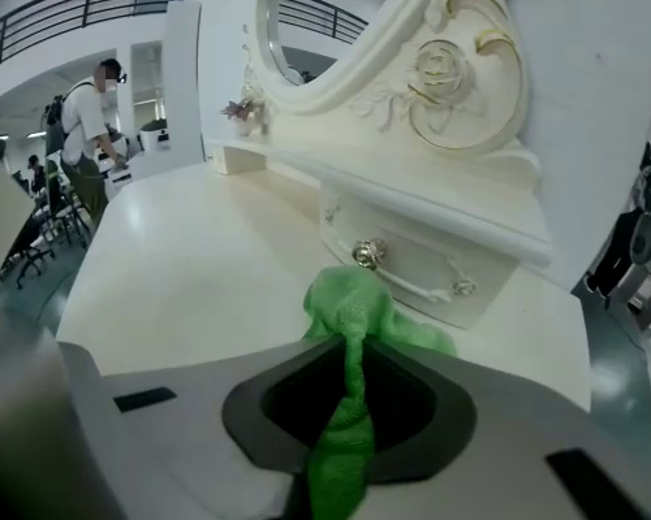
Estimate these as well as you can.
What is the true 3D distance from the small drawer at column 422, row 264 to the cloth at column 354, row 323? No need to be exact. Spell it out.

Six centimetres

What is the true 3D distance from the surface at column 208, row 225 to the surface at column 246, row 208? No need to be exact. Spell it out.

Six centimetres

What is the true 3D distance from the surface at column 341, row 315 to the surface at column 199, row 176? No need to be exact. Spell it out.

Fifty-six centimetres

